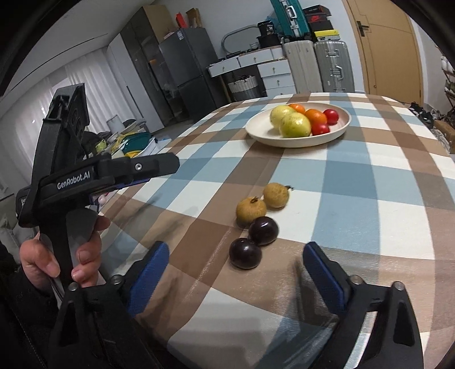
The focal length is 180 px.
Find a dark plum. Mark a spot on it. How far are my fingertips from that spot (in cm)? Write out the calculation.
Where the fingertips would meet: at (237, 244), depth ≈ 12.9 cm
Dark plum: at (245, 255), depth ≈ 14.5 cm
Ahead = object depth - fingertip depth = 14.5 - 12.9 = 1.6 cm
Right of the fingertips ≈ 0.7 cm
Down from the fingertips ≈ 1.5 cm
Total distance = √(ahead² + right² + down²) = √(1.6² + 0.7² + 1.5²) = 2.3 cm
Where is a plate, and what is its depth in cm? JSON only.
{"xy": [258, 127], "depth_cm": 36.6}
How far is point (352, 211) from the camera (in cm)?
15.9
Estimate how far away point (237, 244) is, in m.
0.150
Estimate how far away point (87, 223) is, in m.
0.122
